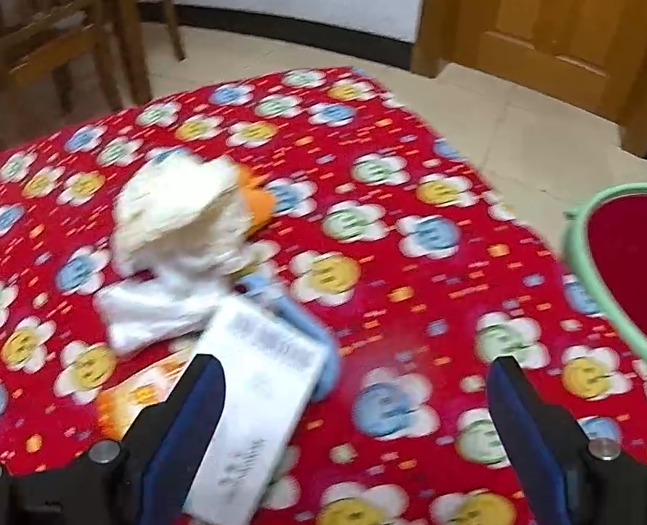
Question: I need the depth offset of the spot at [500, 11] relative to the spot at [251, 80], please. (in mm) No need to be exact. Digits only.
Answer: 1033

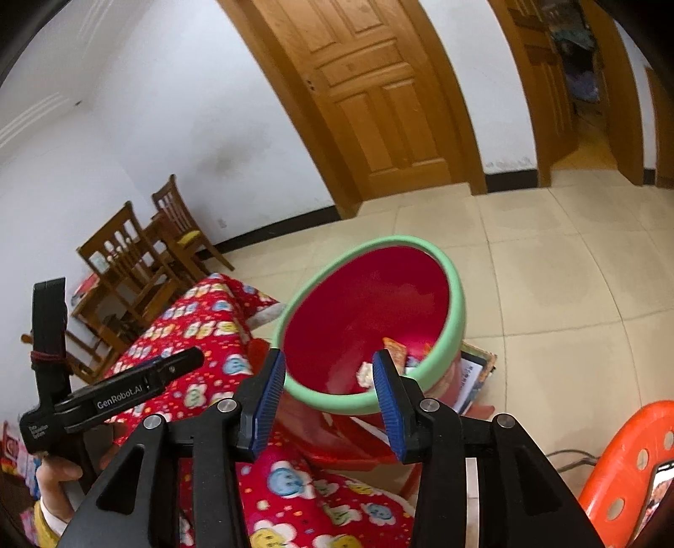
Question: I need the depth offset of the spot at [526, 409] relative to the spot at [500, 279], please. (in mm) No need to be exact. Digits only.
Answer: -349

